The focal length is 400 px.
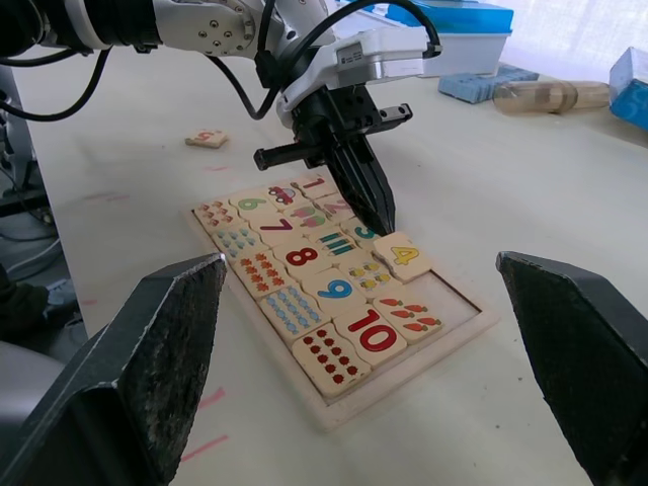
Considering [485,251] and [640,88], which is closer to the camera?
[485,251]

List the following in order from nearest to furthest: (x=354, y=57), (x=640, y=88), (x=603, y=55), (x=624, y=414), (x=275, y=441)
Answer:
(x=624, y=414), (x=275, y=441), (x=354, y=57), (x=640, y=88), (x=603, y=55)

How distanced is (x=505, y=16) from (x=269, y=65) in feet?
1.701

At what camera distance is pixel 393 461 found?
171 mm

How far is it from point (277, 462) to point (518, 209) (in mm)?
276

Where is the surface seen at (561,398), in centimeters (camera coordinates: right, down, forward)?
(4.7, 3.1, 7.7)

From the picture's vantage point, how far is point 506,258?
95 millimetres

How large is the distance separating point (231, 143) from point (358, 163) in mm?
182

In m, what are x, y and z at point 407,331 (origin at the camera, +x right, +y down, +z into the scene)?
(0.047, 0.050, 0.221)

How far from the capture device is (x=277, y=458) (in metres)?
0.169

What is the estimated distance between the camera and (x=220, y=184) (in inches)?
13.34

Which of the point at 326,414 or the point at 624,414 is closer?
the point at 624,414

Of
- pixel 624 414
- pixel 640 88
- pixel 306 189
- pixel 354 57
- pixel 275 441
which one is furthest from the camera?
pixel 640 88

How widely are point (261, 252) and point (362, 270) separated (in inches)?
2.69

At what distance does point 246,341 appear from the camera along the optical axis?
214mm

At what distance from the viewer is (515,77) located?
1.935ft

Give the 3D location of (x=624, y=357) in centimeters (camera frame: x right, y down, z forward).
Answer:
(4.7, 1.8, 6.1)

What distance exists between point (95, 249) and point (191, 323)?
0.741 ft

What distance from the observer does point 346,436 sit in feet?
0.583

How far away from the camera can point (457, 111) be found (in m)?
0.510

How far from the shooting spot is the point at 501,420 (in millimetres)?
187

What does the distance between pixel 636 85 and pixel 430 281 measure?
0.376 metres
